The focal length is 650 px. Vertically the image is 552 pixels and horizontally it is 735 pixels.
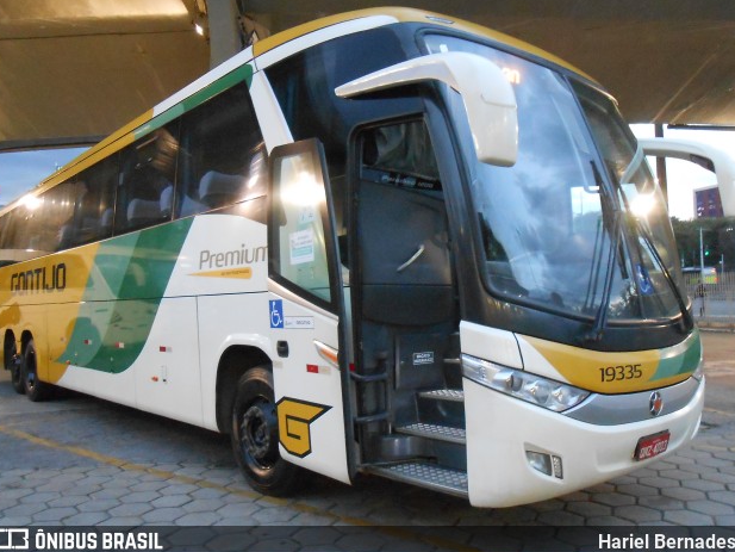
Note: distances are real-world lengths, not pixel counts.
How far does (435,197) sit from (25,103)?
18015 mm

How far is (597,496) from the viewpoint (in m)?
4.85

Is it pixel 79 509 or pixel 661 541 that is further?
pixel 79 509

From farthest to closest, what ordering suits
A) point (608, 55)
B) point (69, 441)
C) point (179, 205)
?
point (608, 55) → point (69, 441) → point (179, 205)

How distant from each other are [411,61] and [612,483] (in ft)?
12.0

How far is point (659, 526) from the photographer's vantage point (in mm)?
4242

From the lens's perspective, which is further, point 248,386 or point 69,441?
point 69,441

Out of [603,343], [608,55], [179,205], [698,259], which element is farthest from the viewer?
[698,259]

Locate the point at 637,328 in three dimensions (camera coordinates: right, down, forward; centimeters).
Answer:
(155, 30, 371)

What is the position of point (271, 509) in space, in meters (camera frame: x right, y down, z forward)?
(-0.72, 1.73, 4.78)

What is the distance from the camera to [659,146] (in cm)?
512

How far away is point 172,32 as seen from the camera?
15.1 metres

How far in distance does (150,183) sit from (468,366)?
4422 mm

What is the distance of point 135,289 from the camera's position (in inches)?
268

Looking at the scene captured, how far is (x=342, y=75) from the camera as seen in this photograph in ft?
14.2

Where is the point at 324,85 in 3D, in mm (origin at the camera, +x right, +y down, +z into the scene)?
(-295, -1309, 4435)

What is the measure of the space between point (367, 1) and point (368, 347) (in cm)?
986

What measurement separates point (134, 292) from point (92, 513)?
2.63 m

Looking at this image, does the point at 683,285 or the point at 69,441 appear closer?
the point at 683,285

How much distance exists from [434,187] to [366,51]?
1.06 metres

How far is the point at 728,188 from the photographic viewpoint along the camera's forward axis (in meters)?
4.52

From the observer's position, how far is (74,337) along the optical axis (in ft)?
27.5

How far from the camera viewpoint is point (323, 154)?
164 inches
